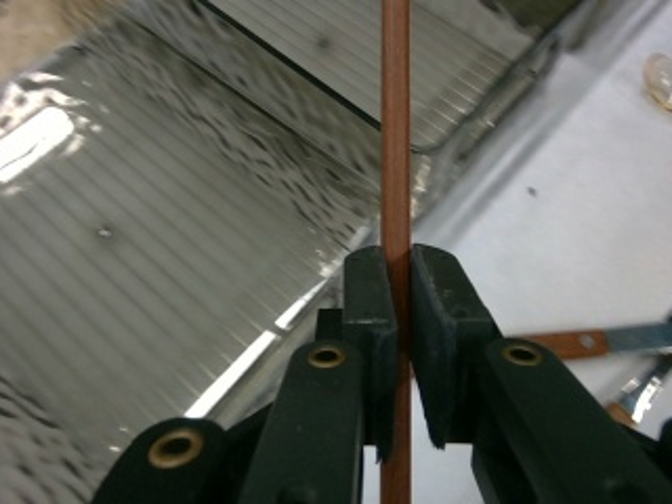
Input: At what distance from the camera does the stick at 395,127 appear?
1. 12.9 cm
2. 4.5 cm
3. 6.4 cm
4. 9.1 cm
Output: 4
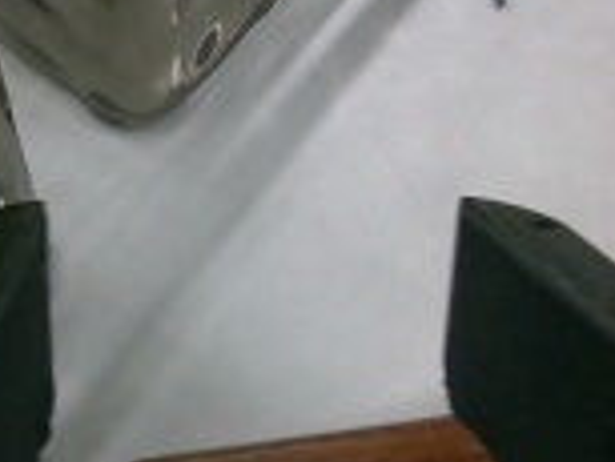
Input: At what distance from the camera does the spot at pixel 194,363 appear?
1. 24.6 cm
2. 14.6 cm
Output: 2
